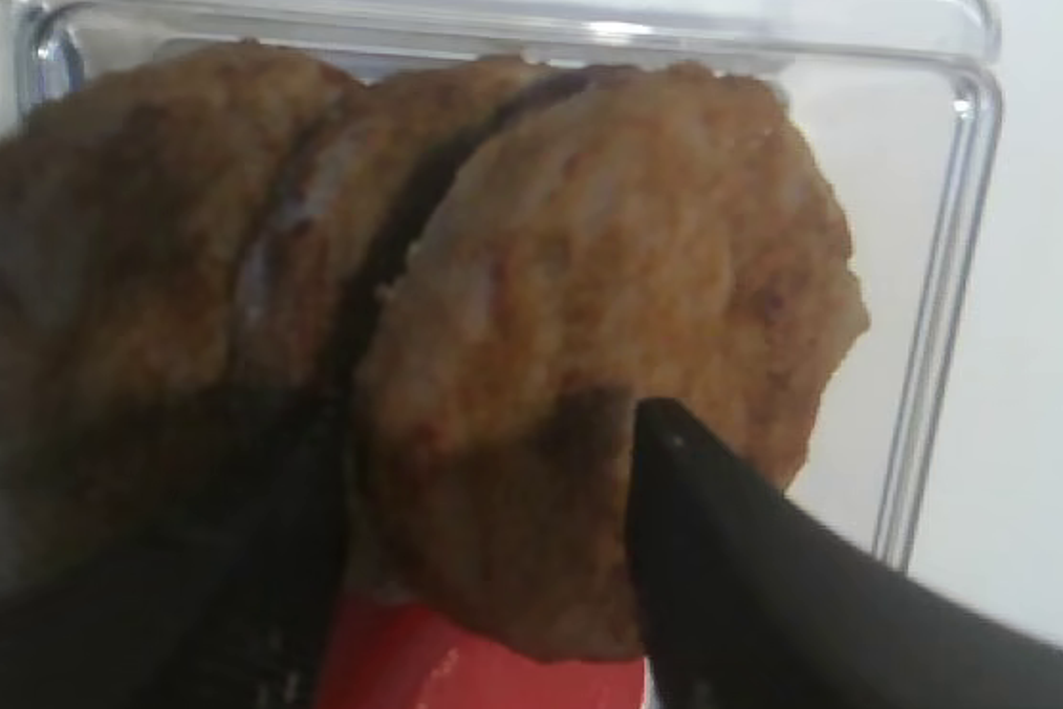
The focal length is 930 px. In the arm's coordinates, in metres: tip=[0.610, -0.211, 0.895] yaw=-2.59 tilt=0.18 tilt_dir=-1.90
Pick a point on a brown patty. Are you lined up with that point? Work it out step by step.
Brown patty: pixel (645, 239)
Going straight down, the gripper lands at: (491, 468)
Error right in the picture ≈ 0.019 m
Error up in the picture ≈ 0.031 m
Picture right, in the arm's axes = (cos(yaw), sin(yaw)) = (cos(-2.59), sin(-2.59)) = (-0.852, -0.524)
Picture up, in the arm's axes = (-sin(yaw), cos(yaw)) = (0.524, -0.852)
Move = error right × picture right + error up × picture up = 0.019 × (-0.852, -0.524) + 0.031 × (0.524, -0.852) = (0.000, -0.036) m
Target = tip + move = (0.610, -0.211) + (0.000, -0.036) = (0.610, -0.247) m
Length of the move = √(0.000² + (-0.036)²) = 0.036 m
Lined up (within 0.02 m)? 0.036 ≥ 0.02, so no
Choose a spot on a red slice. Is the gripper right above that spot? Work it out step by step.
Red slice: pixel (415, 692)
Going straight down, the gripper lands at: (491, 468)
Error right in the picture ≈ -0.009 m
Error up in the picture ≈ -0.053 m
Picture right, in the arm's axes = (cos(yaw), sin(yaw)) = (cos(-2.59), sin(-2.59)) = (-0.852, -0.524)
Picture up, in the arm's axes = (-sin(yaw), cos(yaw)) = (0.524, -0.852)
Move = error right × picture right + error up × picture up = -0.009 × (-0.852, -0.524) + (-0.053) × (0.524, -0.852) = (-0.020, 0.050) m
Target = tip + move = (0.610, -0.211) + (-0.020, 0.050) = (0.590, -0.161) m
Length of the move = √((-0.020)² + 0.050²) = 0.054 m
Lined up (within 0.02 m)? 0.054 ≥ 0.02, so no
